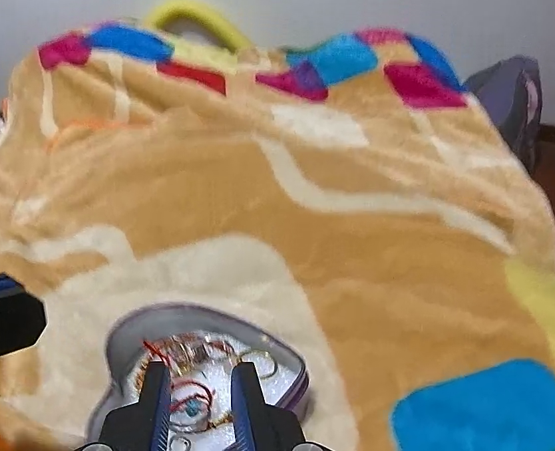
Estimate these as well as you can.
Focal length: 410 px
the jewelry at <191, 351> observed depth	0.19 metres
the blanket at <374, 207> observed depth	0.29 metres
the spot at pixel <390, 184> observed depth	0.31 metres
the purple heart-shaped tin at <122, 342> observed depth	0.19 metres
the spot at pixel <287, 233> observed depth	0.27 metres
